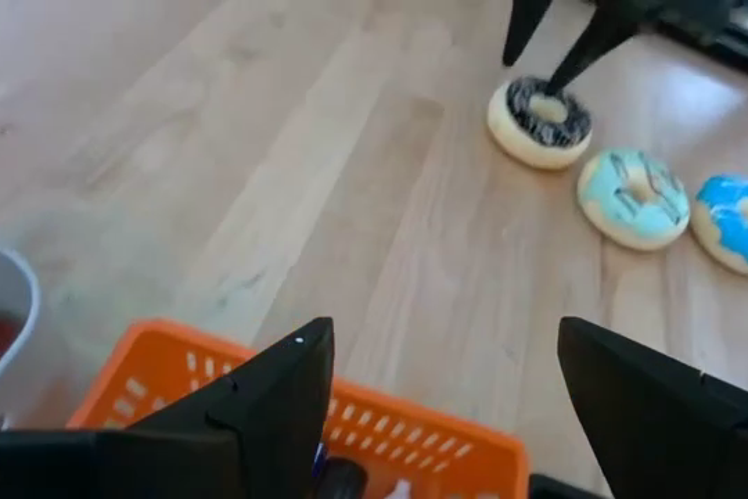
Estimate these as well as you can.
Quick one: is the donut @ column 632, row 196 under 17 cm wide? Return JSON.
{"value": true}

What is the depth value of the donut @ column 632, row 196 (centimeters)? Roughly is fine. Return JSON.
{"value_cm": 31}

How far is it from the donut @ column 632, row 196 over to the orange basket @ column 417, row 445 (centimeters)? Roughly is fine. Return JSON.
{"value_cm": 23}

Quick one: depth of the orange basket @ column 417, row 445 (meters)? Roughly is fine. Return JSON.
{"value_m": 0.19}

